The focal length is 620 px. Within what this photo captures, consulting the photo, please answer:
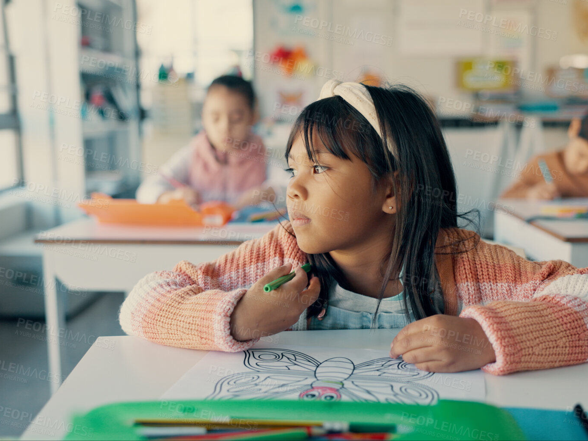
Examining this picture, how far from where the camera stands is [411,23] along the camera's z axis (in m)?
5.62

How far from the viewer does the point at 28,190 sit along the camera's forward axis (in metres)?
3.64

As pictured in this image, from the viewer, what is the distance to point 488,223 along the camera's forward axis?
3.79m

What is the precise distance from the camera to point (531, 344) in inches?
31.9

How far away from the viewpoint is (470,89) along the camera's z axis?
5.68 metres

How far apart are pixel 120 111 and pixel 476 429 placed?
410 cm

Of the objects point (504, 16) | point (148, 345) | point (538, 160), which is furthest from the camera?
point (504, 16)

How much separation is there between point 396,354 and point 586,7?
5594 millimetres

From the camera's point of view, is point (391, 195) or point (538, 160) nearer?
point (391, 195)

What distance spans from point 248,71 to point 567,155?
144 inches

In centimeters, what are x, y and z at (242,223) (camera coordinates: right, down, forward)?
(-16, 1, 201)

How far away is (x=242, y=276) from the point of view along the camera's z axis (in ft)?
3.59

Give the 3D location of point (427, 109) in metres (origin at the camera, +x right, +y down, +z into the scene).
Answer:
(0.22, -0.19, 1.04)

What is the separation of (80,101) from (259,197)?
5.84 ft

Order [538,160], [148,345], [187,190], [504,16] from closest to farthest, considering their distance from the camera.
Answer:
[148,345] → [187,190] → [538,160] → [504,16]

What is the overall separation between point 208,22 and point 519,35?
2.77m

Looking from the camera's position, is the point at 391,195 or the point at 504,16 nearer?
the point at 391,195

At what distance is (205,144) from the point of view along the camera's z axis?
274 centimetres

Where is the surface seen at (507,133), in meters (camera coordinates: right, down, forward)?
(1.59, -0.65, 4.62)

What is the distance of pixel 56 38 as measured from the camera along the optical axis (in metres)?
3.57

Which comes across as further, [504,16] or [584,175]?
[504,16]

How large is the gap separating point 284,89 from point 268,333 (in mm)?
5129

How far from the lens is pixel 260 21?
5.70 m
